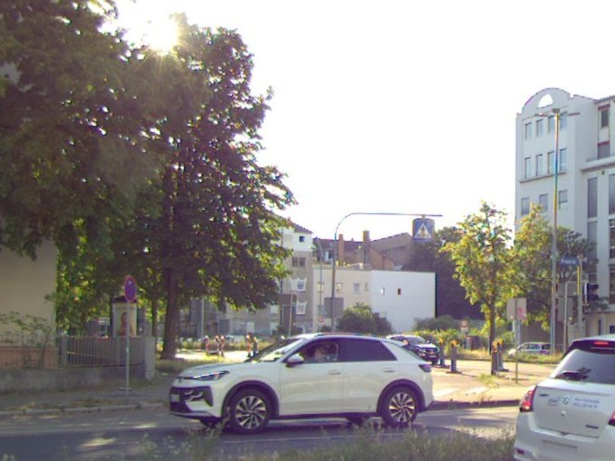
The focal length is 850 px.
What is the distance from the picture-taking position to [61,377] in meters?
22.7

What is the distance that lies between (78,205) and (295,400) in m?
9.24

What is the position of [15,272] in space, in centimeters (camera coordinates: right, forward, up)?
(-794, 2497, -120)

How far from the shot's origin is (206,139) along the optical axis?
144 feet

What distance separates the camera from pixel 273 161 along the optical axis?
43658 millimetres

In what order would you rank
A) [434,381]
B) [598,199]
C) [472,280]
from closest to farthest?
1. [434,381]
2. [472,280]
3. [598,199]

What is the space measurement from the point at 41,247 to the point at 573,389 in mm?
20997

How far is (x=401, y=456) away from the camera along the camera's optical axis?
26.4ft

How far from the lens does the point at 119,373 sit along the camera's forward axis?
2502 cm

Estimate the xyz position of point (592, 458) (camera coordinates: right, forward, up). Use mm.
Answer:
(2208, 6227, -1686)

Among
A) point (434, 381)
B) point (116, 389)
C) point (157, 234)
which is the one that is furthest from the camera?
point (157, 234)

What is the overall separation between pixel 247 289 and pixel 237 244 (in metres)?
2.12

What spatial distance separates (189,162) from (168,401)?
21.5 metres

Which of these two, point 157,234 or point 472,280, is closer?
point 157,234

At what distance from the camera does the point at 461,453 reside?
26.8 feet

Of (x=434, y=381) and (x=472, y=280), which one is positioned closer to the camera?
(x=434, y=381)

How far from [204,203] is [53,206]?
1902cm

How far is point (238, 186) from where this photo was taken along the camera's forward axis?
40.7 m

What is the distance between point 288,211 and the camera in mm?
44871

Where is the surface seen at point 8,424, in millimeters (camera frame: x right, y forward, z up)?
(-2959, 8888, -1890)

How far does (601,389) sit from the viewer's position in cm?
633

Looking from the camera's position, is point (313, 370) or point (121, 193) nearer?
point (313, 370)

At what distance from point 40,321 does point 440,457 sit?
19.0 metres
